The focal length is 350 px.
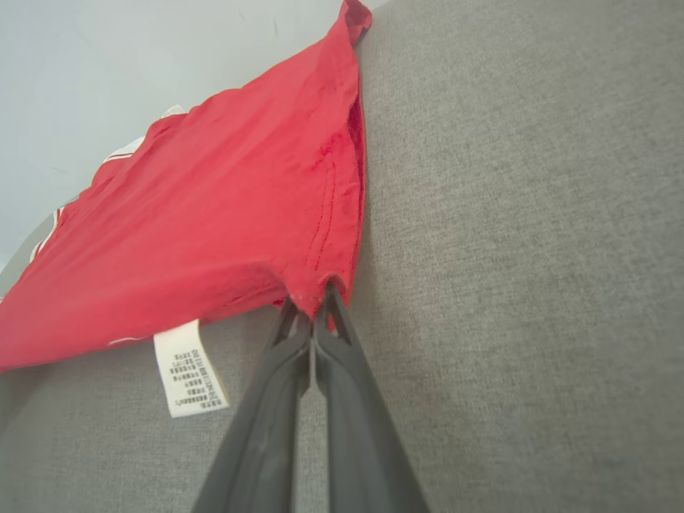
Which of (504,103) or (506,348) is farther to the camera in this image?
(504,103)

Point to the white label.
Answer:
[189, 368]

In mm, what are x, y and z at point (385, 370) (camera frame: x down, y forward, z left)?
(41, 125, -15)

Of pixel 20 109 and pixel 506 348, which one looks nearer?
pixel 506 348

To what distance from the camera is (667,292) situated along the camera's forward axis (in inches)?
3.98

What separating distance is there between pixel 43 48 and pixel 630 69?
0.760 metres

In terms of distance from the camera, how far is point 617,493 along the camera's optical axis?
0.274 ft

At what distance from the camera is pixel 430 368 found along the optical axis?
119mm

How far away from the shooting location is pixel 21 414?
215 mm

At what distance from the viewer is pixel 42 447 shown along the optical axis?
188 millimetres

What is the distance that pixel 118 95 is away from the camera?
0.598 meters

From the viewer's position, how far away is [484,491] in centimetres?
9.5

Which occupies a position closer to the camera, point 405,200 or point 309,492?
point 309,492

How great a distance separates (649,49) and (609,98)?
33 mm

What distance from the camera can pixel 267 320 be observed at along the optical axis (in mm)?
161

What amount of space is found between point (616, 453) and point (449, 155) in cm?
12.6

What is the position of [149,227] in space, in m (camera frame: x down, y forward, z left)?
(-0.020, 0.238, 0.133)

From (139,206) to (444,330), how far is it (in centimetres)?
25.2
